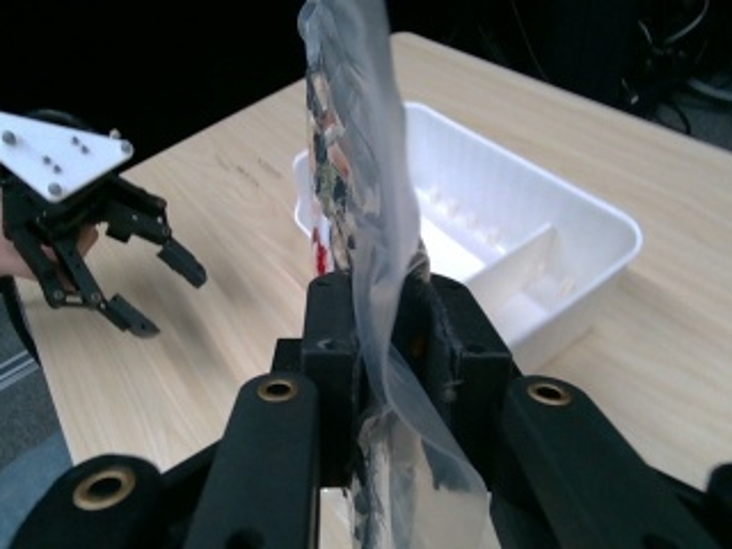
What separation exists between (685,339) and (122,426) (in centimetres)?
41.1

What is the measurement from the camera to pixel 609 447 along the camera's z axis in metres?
0.06

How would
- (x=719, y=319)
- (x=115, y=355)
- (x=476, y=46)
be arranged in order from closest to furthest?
(x=719, y=319)
(x=115, y=355)
(x=476, y=46)

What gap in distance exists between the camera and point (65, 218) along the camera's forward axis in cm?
31.9

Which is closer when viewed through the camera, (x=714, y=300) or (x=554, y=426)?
(x=554, y=426)

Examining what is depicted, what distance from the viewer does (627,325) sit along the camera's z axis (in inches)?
14.50

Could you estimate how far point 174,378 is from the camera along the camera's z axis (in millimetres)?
388

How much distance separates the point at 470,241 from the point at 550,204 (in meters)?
0.09

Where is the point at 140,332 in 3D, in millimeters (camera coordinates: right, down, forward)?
(-156, 40, 334)

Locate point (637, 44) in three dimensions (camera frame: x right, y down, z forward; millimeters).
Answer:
(721, -614, 1369)

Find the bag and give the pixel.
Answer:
[357,172]

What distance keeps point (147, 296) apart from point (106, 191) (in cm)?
13.8

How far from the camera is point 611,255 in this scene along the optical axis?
33.3cm

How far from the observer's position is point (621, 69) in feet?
4.41

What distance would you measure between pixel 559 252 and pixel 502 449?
1.063 feet

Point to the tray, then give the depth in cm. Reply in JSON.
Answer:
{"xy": [582, 229], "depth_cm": 34.5}

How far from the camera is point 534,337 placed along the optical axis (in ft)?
0.94

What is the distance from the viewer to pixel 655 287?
15.22 inches

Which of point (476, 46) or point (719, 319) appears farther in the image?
point (476, 46)
